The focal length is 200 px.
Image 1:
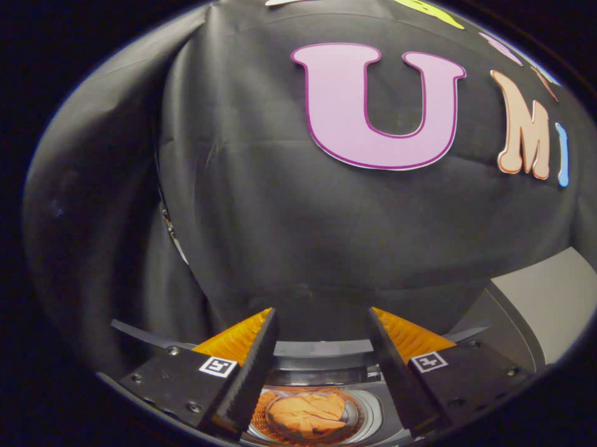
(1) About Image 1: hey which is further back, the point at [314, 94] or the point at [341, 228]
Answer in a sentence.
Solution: Out of the point at [314, 94] and the point at [341, 228], the one further from the camera is the point at [341, 228].
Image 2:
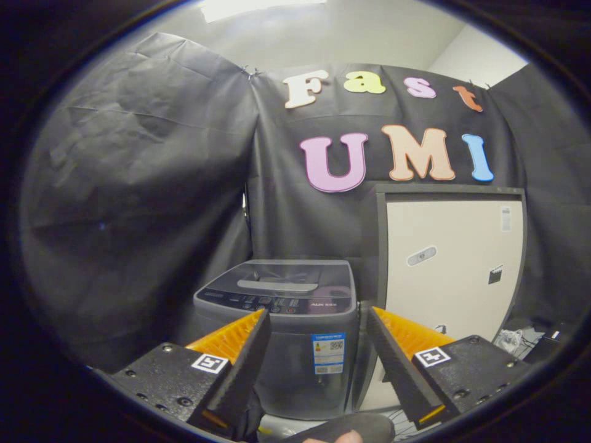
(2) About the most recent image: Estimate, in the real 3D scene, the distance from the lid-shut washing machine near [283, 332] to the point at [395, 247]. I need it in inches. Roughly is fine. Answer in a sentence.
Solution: The distance of the lid-shut washing machine near [283, 332] from the point at [395, 247] is about 9 inches.
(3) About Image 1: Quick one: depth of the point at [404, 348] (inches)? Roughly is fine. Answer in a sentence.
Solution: Relative to the camera, the point at [404, 348] sits at a depth of 3 inches.
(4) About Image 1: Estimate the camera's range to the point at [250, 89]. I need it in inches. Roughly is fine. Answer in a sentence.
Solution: Looking through the camera, the point at [250, 89] is about 10 inches away.
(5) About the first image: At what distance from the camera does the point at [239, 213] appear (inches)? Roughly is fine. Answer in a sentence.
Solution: Measured from the camera, the point at [239, 213] is 14 inches away.
